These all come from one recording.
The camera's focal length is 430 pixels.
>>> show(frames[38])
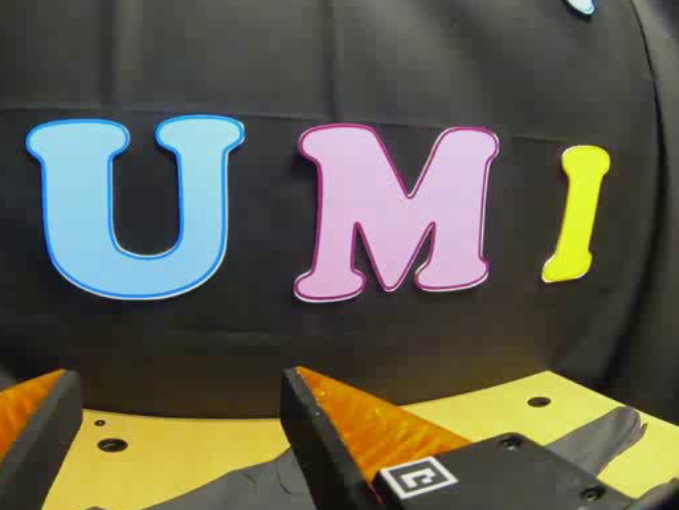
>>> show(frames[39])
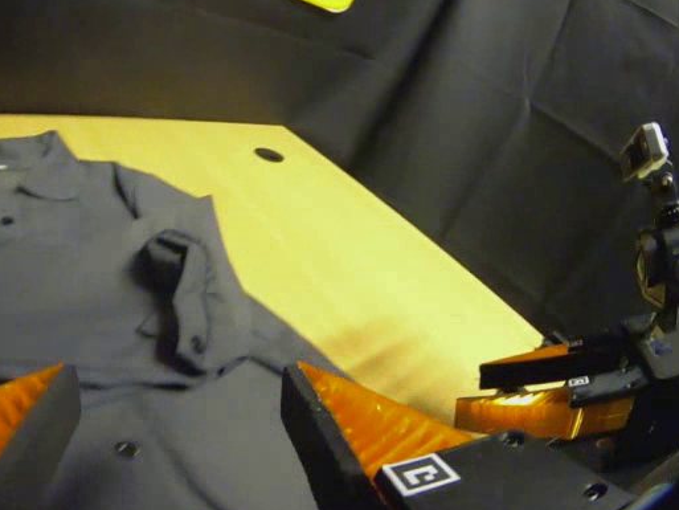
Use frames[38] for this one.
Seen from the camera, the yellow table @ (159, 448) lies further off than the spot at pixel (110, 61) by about 0.15 metres.
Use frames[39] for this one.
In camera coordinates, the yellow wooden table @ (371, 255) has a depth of 0.59 metres.
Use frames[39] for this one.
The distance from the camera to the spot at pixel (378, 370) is 0.43 metres.
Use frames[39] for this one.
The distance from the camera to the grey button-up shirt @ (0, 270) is 0.25 metres.
